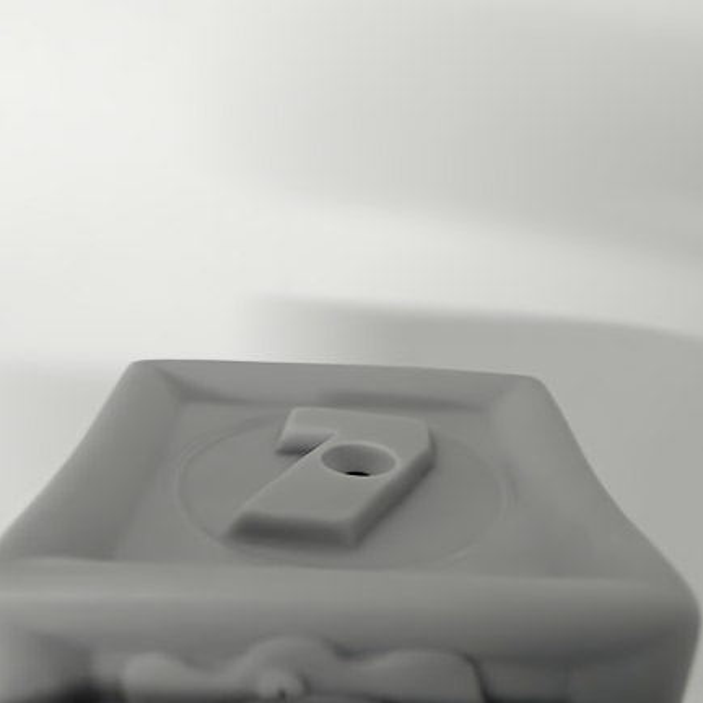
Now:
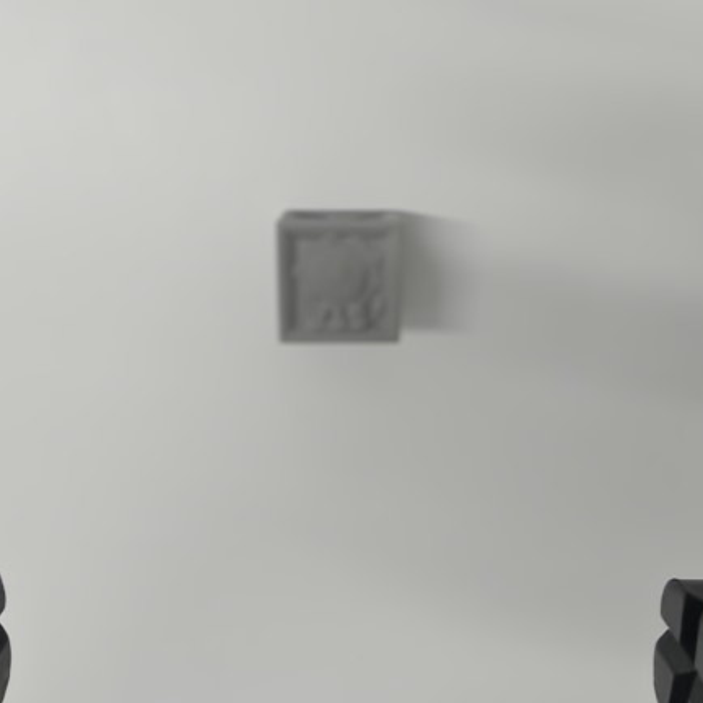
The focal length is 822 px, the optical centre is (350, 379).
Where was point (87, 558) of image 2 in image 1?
out of view
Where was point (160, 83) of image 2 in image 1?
out of view
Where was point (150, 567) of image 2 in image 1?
out of view
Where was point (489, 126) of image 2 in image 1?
out of view
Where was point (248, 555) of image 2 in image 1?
out of view
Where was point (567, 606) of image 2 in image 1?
out of view
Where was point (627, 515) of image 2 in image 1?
out of view
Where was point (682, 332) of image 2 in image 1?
out of view
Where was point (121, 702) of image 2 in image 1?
out of view
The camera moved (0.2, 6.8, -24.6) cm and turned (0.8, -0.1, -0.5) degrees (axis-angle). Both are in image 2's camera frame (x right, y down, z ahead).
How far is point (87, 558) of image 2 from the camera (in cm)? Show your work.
In image 1: out of view, so can't triangulate
Depth by eye ≈ 44.6 cm
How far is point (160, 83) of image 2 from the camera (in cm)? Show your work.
In image 1: out of view, so can't triangulate
Depth by eye ≈ 38.0 cm
